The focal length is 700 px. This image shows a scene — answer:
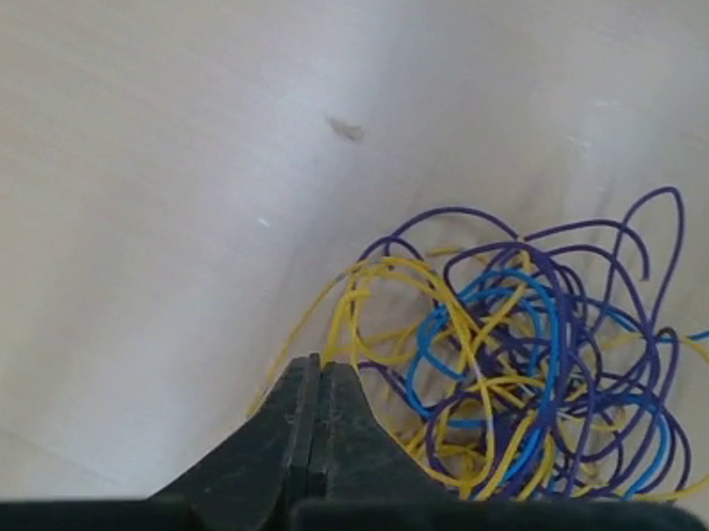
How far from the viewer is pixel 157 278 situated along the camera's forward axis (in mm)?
225

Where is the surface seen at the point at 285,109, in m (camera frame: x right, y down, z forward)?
(-0.023, -0.052, 0.236)

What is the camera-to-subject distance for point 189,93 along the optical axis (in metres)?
0.232

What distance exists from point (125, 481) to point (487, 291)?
0.436 ft

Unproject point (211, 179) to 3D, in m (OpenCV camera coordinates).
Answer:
(-0.047, -0.028, 0.231)

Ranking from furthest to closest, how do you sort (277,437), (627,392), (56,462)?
(627,392), (56,462), (277,437)

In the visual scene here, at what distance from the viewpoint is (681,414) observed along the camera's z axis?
0.807 ft

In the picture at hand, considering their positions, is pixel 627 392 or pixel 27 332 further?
pixel 627 392

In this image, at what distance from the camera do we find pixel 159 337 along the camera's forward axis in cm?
22.4

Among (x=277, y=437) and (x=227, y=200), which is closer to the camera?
(x=277, y=437)

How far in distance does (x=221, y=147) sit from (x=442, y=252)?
8.2cm

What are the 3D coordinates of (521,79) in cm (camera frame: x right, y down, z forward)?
(5.9, -6.6, 24.9)

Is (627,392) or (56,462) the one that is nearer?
(56,462)

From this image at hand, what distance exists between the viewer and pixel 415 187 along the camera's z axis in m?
0.240

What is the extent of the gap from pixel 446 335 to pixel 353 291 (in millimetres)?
34

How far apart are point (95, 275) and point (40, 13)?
0.286 feet

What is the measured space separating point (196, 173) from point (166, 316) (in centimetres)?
4.8

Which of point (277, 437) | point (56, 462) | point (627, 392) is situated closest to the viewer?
point (277, 437)

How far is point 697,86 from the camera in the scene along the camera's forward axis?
259 millimetres

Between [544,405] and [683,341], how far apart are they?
6.8cm

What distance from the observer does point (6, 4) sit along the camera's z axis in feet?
0.744

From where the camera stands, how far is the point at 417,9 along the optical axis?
9.69 inches

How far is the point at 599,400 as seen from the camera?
0.234 metres
